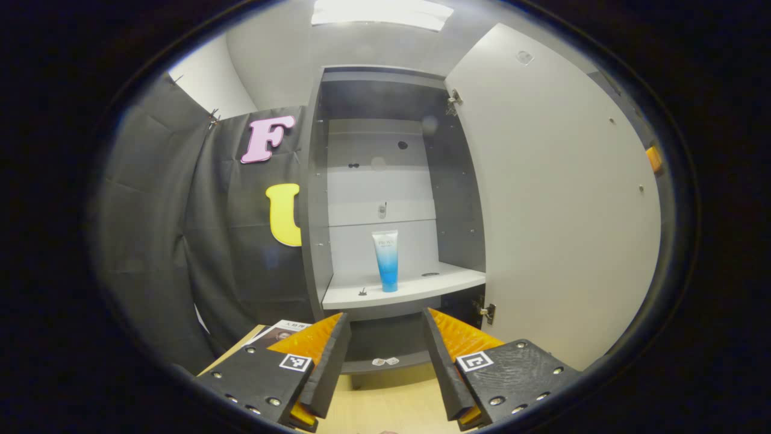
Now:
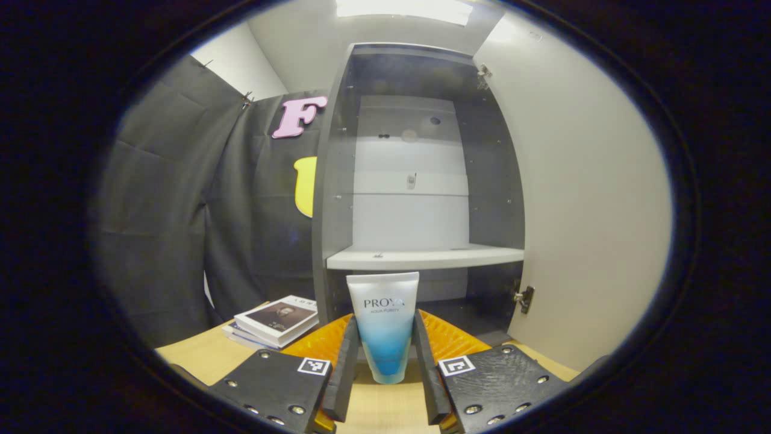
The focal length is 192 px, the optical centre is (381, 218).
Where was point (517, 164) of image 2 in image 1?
[481, 198]
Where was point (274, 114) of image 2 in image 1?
[241, 135]
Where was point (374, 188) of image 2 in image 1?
[348, 219]
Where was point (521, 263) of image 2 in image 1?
[484, 285]
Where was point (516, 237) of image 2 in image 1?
[478, 260]
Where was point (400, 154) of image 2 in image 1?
[370, 183]
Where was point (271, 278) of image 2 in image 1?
[258, 305]
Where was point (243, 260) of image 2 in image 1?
[228, 288]
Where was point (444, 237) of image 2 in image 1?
[415, 262]
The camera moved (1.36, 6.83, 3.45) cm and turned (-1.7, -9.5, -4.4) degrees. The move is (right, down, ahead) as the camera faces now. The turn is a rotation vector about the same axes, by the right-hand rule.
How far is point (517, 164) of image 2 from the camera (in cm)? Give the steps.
Match in image 1: (481, 198)
Lens distortion: too large to triangulate
Estimated depth ≈ 25.2 cm
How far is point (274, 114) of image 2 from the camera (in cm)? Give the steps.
Match in image 1: (241, 135)
Lens distortion: too large to triangulate
Estimated depth ≈ 66.4 cm
